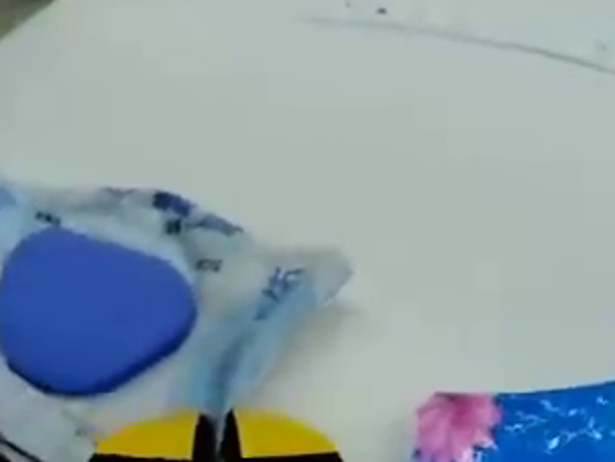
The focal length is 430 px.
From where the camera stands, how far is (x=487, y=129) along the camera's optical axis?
21.9cm

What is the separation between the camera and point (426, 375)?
0.143 metres

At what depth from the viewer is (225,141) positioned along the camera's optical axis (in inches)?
9.15

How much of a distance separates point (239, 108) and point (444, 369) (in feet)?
0.607

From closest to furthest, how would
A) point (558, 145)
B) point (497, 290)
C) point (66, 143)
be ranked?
point (497, 290), point (558, 145), point (66, 143)

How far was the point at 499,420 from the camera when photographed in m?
0.126

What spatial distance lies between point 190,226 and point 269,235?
1.36 inches

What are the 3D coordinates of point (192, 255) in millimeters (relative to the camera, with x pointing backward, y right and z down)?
(-170, -46, 10)

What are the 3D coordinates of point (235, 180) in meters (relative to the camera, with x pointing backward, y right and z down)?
(-0.212, -0.036, -0.025)

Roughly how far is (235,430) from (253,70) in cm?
24.3

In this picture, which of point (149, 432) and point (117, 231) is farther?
point (117, 231)

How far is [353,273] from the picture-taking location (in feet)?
0.564

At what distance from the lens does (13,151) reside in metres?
0.258

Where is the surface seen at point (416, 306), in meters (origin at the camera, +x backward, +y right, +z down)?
(-0.160, 0.042, 0.028)

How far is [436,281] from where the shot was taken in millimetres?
166

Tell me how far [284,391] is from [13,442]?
0.101m

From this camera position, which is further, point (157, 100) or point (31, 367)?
point (157, 100)

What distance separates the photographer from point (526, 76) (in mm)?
250

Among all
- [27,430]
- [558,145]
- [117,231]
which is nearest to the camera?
[27,430]

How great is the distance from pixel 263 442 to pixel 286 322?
2.24 inches

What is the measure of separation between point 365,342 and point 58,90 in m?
0.319

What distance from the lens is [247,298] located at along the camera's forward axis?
6.11 inches

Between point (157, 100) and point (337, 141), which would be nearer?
point (337, 141)
